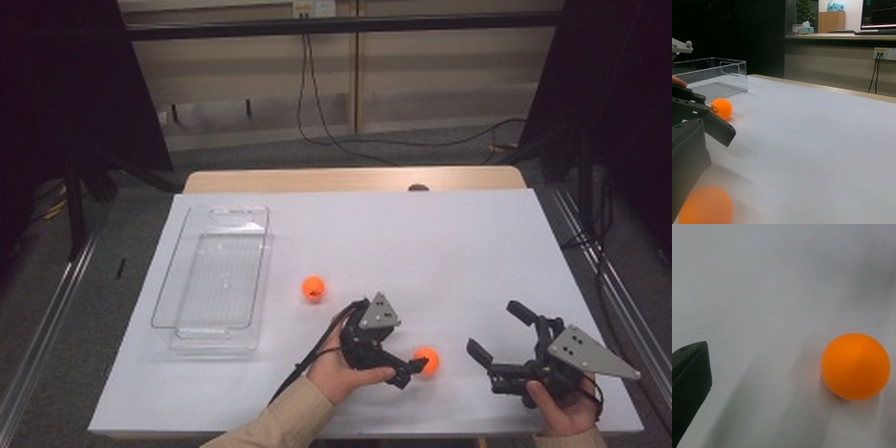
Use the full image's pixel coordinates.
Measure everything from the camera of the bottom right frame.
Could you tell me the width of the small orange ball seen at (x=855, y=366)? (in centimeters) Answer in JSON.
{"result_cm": 3.8}
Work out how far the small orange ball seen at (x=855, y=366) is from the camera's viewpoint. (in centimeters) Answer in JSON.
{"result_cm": 10.8}
